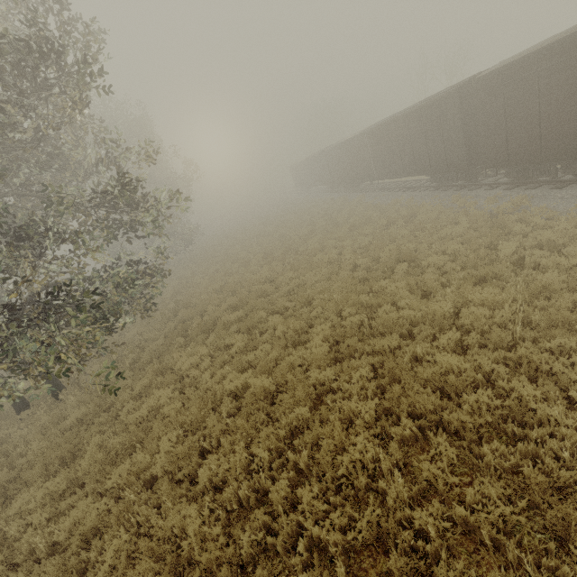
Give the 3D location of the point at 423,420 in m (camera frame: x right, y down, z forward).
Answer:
(2.33, 2.28, 4.98)

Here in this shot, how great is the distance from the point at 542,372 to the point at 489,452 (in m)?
2.04

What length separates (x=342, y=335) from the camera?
7.89 metres

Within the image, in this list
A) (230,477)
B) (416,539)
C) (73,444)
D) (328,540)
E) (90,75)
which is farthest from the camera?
(73,444)

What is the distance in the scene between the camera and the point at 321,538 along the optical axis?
4008 millimetres

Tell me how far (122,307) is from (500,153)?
16296 millimetres

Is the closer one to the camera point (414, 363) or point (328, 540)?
point (328, 540)

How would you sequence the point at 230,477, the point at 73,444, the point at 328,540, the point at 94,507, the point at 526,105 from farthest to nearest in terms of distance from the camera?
the point at 526,105 → the point at 73,444 → the point at 94,507 → the point at 230,477 → the point at 328,540

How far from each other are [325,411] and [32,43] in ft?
32.2

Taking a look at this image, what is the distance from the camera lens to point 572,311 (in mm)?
6137

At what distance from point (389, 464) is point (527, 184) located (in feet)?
45.4

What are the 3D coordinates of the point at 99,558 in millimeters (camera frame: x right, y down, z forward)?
(-2941, 4204, 4492)

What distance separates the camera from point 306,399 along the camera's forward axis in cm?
637

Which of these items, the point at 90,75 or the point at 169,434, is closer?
the point at 169,434

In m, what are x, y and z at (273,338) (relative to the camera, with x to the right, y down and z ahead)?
(-0.49, 1.66, 9.56)

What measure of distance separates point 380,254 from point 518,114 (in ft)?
23.3

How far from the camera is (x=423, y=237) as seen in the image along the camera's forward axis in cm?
1265

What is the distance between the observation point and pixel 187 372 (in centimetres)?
909

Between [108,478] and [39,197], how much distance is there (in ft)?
29.4

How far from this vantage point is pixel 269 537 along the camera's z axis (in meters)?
4.32

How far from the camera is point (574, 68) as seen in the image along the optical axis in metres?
8.80

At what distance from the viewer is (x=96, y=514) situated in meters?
5.58
